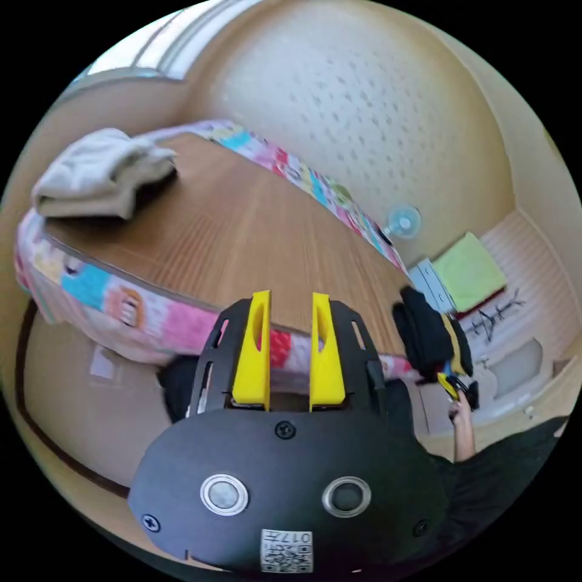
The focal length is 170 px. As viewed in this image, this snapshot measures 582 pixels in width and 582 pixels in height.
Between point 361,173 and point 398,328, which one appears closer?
point 398,328

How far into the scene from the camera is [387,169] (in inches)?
45.12

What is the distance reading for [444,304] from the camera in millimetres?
1550

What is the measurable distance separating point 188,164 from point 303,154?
3.705 feet

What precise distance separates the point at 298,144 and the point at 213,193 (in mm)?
1181

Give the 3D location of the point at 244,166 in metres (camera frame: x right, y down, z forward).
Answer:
(-0.195, -0.509, 0.537)

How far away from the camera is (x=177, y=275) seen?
223 millimetres

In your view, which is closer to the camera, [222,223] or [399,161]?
[222,223]

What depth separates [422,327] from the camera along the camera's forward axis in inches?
22.13

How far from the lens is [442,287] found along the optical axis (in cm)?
164.0

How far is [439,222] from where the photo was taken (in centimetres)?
149.6

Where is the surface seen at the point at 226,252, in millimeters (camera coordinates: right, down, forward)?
(-126, -83, 299)

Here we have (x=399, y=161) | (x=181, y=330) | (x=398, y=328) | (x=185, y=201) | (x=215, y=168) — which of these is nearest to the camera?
(x=181, y=330)

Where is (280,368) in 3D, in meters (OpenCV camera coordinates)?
(-0.020, 0.111, 0.251)

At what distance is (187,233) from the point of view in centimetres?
26.7

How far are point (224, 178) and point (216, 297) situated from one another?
0.413m

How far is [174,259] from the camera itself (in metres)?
0.230

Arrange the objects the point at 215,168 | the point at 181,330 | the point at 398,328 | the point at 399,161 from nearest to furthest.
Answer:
the point at 181,330, the point at 215,168, the point at 398,328, the point at 399,161

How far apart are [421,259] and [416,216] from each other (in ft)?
3.323

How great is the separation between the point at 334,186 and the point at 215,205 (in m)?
1.184

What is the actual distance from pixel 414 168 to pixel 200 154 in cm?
173.9

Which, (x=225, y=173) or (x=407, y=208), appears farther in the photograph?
(x=407, y=208)

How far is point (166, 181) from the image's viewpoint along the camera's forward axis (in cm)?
27.9
